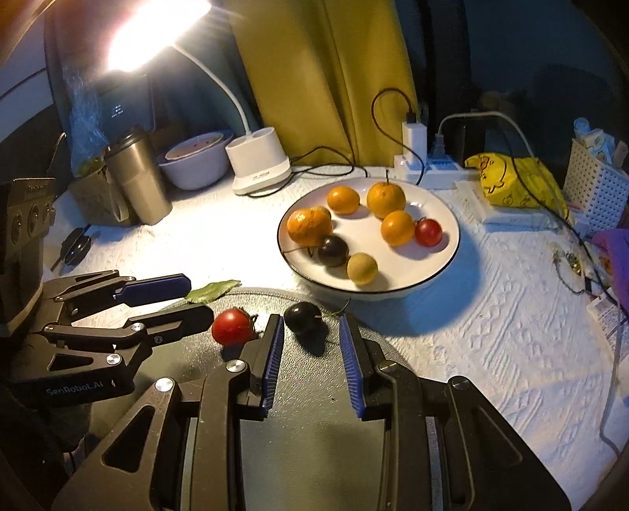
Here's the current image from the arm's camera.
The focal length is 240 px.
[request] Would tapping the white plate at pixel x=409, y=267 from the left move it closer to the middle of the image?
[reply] no
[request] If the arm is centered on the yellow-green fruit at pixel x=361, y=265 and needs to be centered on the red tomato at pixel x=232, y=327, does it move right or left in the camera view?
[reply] left
